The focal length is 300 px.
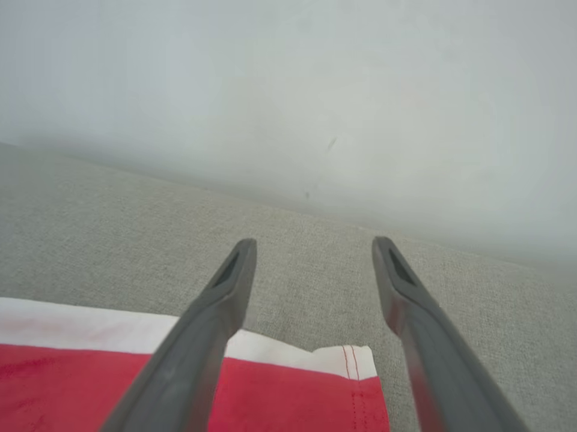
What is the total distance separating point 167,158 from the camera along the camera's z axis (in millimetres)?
479

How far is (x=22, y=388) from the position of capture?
0.156m

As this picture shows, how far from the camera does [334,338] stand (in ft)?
0.574

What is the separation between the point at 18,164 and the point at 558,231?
0.642m

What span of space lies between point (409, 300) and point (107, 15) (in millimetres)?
442

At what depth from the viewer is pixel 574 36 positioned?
8.35 inches

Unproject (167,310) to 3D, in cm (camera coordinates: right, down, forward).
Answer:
(-8.0, 6.3, 20.0)

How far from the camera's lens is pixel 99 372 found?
0.532 feet

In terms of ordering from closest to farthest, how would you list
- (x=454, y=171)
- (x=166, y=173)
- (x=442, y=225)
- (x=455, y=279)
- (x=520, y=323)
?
(x=520, y=323), (x=455, y=279), (x=454, y=171), (x=442, y=225), (x=166, y=173)

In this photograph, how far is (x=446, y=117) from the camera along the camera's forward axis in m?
0.291

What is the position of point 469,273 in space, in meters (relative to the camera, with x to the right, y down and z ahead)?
(0.140, 0.044, 0.209)

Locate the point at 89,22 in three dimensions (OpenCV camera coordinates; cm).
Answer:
(-22.9, -22.4, 37.2)

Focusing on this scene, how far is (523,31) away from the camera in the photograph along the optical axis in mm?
225

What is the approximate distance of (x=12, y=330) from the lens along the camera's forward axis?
0.190 metres

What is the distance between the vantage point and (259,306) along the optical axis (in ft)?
0.643

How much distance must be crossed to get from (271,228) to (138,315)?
0.381 feet

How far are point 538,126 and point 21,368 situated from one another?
1.437ft

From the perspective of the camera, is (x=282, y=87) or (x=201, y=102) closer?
(x=282, y=87)

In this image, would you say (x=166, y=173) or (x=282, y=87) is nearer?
(x=282, y=87)

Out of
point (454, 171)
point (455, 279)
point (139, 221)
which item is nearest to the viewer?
point (455, 279)

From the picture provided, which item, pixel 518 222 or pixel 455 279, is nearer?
pixel 455 279

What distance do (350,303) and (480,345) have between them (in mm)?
86

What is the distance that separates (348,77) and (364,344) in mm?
259
